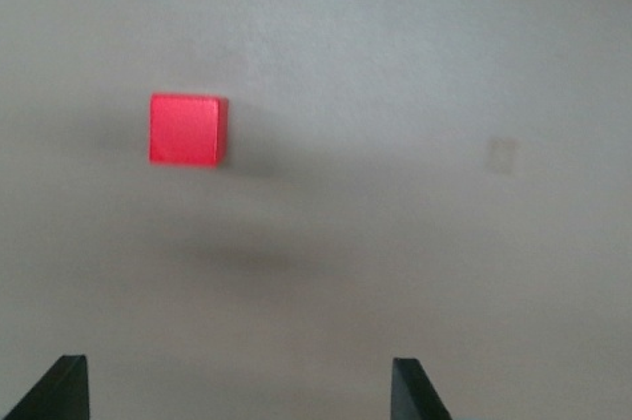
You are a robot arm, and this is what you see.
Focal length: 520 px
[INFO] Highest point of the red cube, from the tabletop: 4.8 centimetres.
